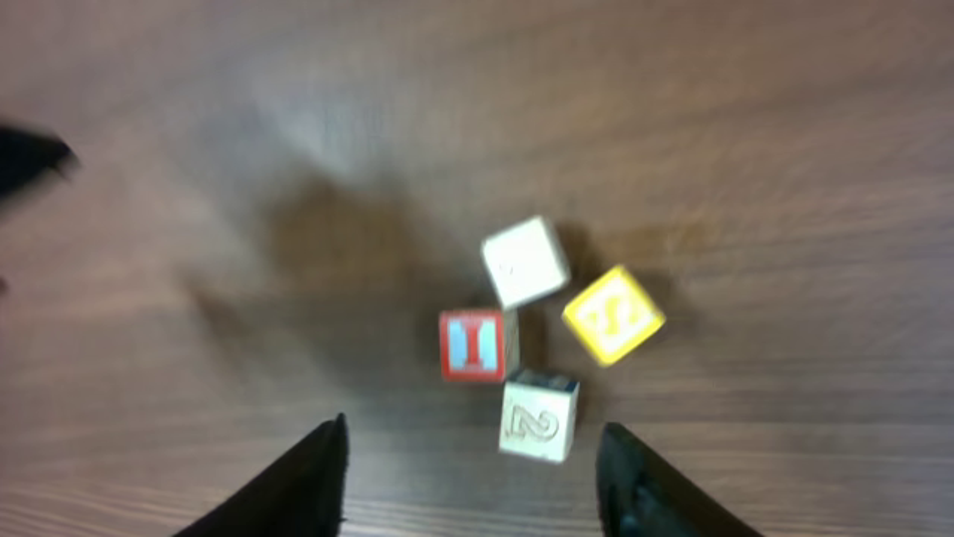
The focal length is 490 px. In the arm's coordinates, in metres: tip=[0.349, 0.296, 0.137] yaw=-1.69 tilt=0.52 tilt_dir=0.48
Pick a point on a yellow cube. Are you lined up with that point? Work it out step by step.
Yellow cube: pixel (614, 318)
Where the gripper would land: (567, 338)
Gap right in the image ≈ 0.024 m
Gap up in the image ≈ 0.014 m
Image right, in the arm's axes = (cos(yaw), sin(yaw)) = (cos(-1.69), sin(-1.69)) = (-0.119, -0.993)
Image up, in the arm's axes = (-sin(yaw), cos(yaw)) = (0.993, -0.119)
Move = gap right · image right + gap up · image up = 0.024 · (-0.119, -0.993) + 0.014 · (0.993, -0.119) = (0.011, -0.025) m
Target = tip + move = (0.349, 0.296) + (0.011, -0.025) = (0.360, 0.271) m
Length of the move = √(0.011² + (-0.025)²) = 0.027 m
Lined up (within 0.02 m)? 0.027 ≥ 0.02, so no
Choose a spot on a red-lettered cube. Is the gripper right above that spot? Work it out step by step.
Red-lettered cube: pixel (479, 330)
Where the gripper would land: (567, 338)
Gap right in the image ≈ -0.035 m
Gap up in the image ≈ 0.007 m
Image right, in the arm's axes = (cos(yaw), sin(yaw)) = (cos(-1.69), sin(-1.69)) = (-0.119, -0.993)
Image up, in the arm's axes = (-sin(yaw), cos(yaw)) = (0.993, -0.119)
Move = gap right · image right + gap up · image up = -0.035 · (-0.119, -0.993) + 0.007 · (0.993, -0.119) = (0.011, 0.034) m
Target = tip + move = (0.349, 0.296) + (0.011, 0.034) = (0.360, 0.330) m
Length of the move = √(0.011² + 0.034²) = 0.036 m
Lined up (within 0.02 m)? 0.036 ≥ 0.02, so no
